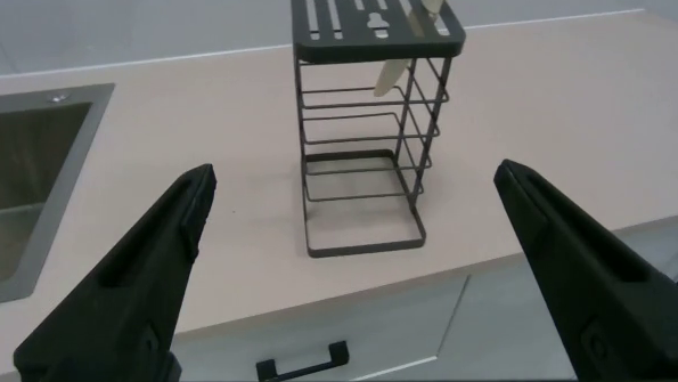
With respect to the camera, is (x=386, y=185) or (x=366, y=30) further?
(x=386, y=185)

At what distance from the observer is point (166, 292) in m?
0.088

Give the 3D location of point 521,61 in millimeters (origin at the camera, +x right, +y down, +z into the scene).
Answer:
(341, -243, 706)

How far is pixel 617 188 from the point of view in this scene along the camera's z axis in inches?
17.10

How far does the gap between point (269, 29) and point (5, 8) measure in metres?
0.432

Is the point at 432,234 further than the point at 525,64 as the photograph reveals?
No

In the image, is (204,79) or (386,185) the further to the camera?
(204,79)

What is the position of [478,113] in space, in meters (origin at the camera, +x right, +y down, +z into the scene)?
(0.207, -0.115, 0.559)

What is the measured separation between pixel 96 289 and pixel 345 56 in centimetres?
20.5

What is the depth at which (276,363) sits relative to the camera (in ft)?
1.328

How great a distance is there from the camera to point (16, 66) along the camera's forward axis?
663 mm

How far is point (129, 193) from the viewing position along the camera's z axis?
42.8 cm

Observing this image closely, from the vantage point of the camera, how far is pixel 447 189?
0.431 metres

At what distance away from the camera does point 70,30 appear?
25.62 inches

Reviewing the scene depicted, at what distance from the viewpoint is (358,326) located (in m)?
0.395

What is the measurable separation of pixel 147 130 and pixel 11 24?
13.97 inches

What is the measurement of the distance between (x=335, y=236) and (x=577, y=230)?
289 mm

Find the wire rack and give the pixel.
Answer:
(367, 113)
